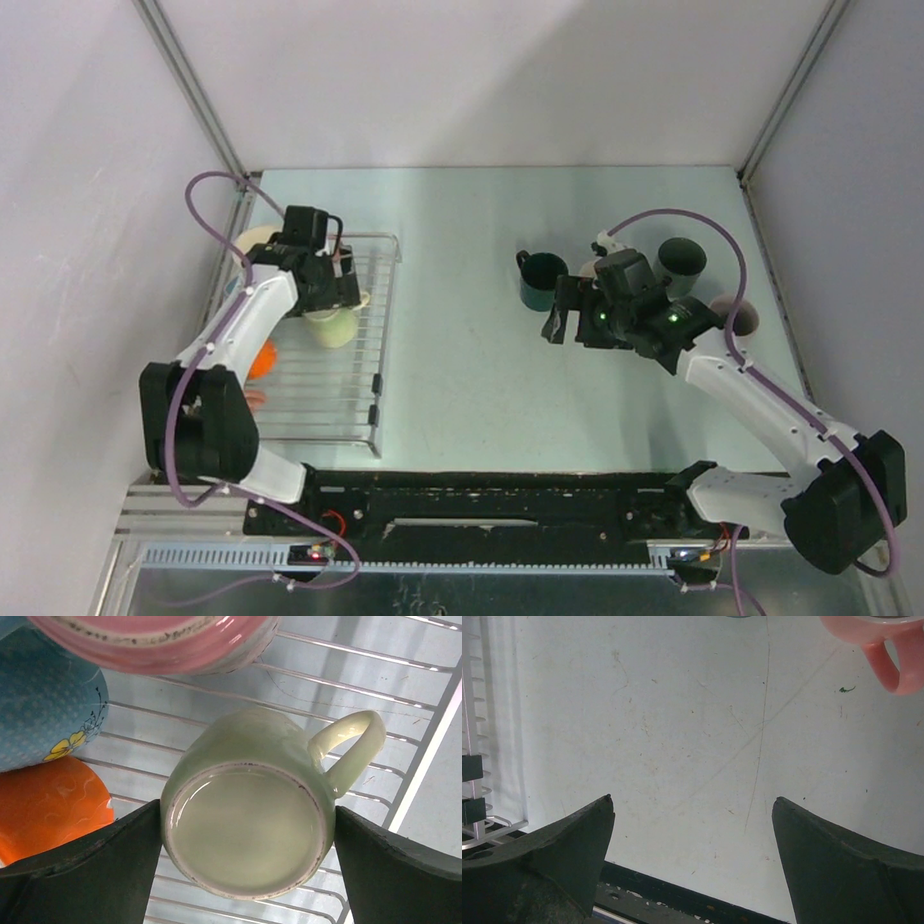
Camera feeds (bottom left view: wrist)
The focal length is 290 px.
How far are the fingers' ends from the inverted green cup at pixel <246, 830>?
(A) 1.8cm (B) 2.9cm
(B) 2.9cm
